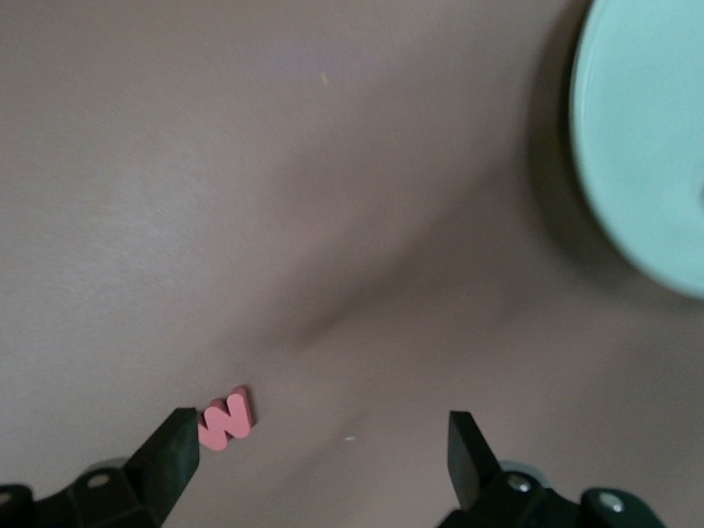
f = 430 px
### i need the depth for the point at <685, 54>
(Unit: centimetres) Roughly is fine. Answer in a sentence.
It's 21 cm away.

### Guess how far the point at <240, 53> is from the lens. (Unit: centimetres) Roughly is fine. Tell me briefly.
20 cm.

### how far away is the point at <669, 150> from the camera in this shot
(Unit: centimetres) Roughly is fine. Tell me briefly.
22 cm, roughly.

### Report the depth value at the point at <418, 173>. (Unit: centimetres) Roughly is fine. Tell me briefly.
21 cm.

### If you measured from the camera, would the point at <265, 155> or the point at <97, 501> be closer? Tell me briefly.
Going with the point at <97, 501>.

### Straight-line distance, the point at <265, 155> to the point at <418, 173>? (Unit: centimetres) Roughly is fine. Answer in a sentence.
I'd say 8 cm.

